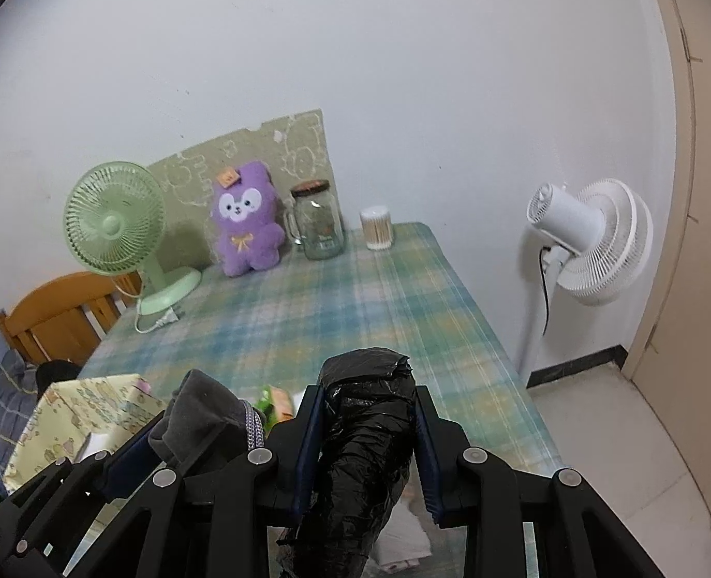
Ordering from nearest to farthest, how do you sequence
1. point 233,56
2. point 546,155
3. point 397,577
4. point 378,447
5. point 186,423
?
point 378,447 < point 186,423 < point 397,577 < point 233,56 < point 546,155

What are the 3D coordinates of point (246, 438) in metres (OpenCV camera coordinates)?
(-0.049, 0.065, 0.125)

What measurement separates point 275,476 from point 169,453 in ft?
0.240

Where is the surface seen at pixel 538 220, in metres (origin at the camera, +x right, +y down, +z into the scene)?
(0.350, -0.140, 0.534)

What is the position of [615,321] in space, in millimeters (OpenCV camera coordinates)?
(976, 99, 905)

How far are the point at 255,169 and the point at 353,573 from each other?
65.1cm

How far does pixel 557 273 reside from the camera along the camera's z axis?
0.592 meters

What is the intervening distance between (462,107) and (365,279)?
43.2 centimetres

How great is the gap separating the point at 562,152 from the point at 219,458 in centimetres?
85.8

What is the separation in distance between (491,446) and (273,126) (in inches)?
25.45

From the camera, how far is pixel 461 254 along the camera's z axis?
0.743 m

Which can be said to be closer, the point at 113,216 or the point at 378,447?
the point at 378,447

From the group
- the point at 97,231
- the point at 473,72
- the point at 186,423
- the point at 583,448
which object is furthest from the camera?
the point at 583,448

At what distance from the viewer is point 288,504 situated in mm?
61

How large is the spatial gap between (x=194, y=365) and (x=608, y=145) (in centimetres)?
104.2

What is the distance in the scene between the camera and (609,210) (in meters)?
0.482

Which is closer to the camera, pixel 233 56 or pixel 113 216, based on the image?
pixel 113 216

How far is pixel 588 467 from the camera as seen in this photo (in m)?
0.710

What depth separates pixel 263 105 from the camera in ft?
1.805

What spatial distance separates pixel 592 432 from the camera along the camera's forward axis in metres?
0.809

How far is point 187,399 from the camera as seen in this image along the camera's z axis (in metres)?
0.118

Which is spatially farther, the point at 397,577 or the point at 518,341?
the point at 518,341

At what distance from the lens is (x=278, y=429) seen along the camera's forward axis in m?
0.089
